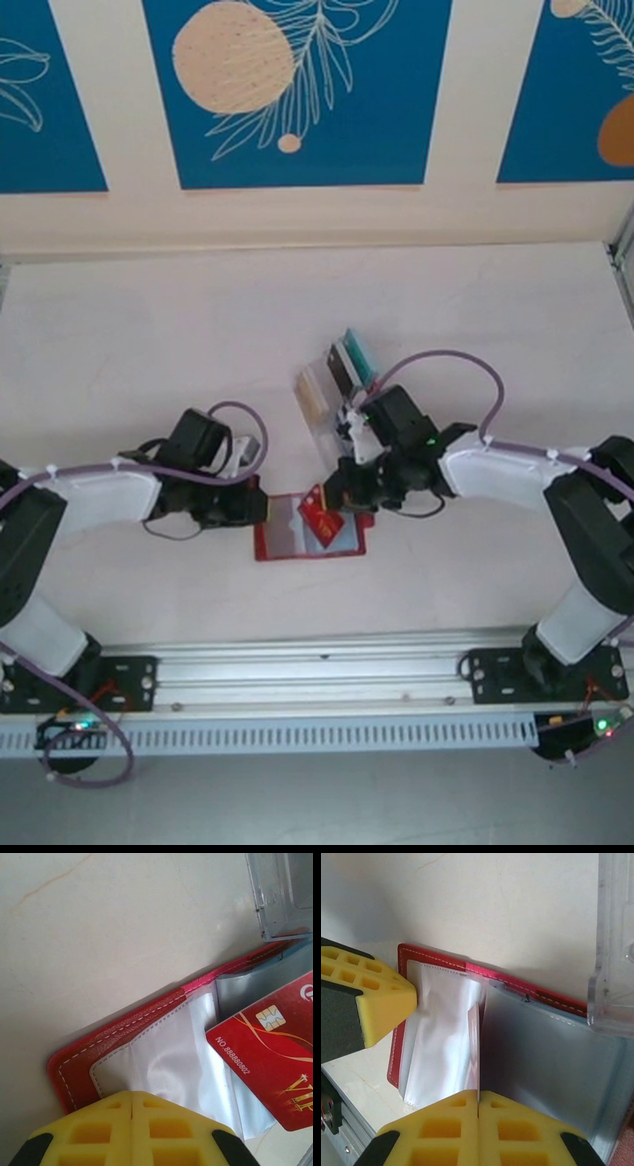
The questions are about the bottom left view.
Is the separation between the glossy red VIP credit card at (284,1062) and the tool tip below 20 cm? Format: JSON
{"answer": true}
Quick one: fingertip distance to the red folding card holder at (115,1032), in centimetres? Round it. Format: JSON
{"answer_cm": 3}
